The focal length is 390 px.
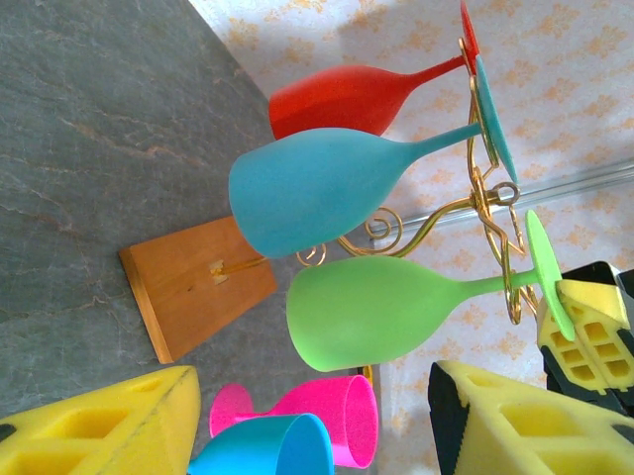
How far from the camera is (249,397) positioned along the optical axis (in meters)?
0.487

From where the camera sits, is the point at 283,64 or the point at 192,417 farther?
the point at 283,64

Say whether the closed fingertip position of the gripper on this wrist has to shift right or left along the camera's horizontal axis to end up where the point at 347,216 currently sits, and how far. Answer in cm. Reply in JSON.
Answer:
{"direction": "right", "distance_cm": 2.1}

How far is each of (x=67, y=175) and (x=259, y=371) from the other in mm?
327

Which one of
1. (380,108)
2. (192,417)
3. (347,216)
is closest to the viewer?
(192,417)

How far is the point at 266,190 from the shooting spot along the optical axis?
0.248 m

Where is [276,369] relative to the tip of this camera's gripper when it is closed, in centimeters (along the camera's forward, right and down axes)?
(46.1, -5.2, 15.2)

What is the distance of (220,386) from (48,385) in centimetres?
19.3

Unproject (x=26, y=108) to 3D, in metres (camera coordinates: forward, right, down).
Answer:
(0.329, -0.244, -0.111)

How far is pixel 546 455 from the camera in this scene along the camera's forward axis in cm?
5.6

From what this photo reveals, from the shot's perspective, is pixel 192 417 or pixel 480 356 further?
pixel 480 356

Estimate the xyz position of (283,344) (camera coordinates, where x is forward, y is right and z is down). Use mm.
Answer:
(583, -43, 160)

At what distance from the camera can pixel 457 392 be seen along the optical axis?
0.243ft

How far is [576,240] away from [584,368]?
0.733m

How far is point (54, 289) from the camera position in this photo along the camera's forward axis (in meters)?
0.317

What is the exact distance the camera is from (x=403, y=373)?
896 millimetres

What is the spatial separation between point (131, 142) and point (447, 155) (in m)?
0.651

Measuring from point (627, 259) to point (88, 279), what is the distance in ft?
3.074

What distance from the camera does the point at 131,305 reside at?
0.375 m

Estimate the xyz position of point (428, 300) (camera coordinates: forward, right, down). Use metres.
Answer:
(0.256, 0.077, 0.041)

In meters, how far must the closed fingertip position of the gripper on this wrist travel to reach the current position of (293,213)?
0.162

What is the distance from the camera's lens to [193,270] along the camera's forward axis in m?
0.429

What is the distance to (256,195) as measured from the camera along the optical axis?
0.251m

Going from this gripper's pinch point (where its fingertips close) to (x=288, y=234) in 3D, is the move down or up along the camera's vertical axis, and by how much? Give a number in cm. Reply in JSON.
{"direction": "up", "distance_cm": 3.8}

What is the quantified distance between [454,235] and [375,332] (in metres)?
0.800

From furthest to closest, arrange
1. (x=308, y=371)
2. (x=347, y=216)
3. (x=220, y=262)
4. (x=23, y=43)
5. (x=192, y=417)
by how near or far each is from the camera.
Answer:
(x=308, y=371) > (x=220, y=262) > (x=23, y=43) > (x=347, y=216) > (x=192, y=417)

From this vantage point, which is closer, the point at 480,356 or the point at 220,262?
the point at 220,262
